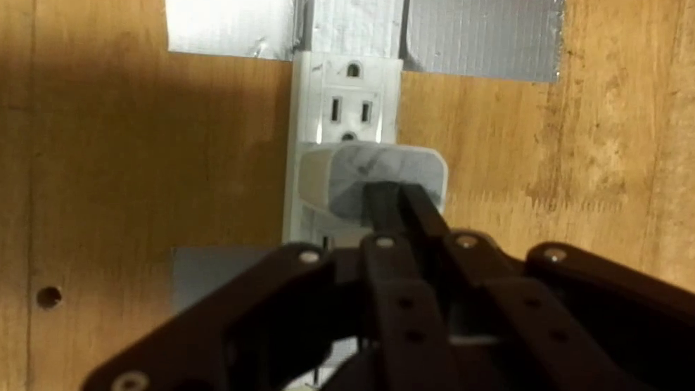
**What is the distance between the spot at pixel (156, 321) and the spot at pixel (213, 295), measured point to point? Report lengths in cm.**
13.1 centimetres

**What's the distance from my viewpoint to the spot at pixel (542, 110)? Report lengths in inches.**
10.4 inches

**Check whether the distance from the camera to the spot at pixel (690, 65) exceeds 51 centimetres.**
nope

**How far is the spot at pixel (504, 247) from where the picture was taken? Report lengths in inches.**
10.4 inches

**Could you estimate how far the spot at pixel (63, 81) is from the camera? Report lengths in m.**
0.203 metres

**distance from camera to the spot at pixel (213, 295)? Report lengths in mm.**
104 millimetres

